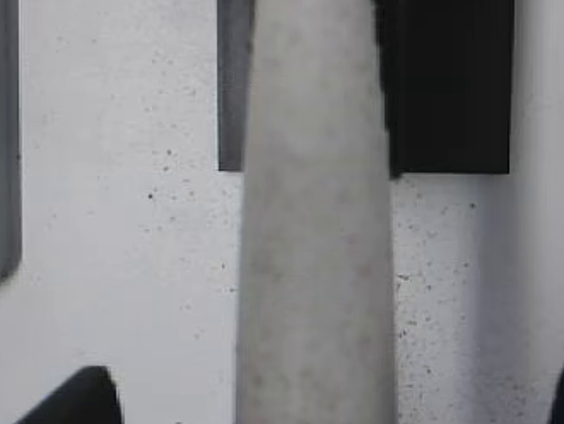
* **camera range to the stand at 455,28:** 216 mm
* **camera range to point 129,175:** 234 mm
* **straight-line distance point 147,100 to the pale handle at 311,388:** 156 mm
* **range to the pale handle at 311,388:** 90 mm
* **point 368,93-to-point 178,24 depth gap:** 135 mm
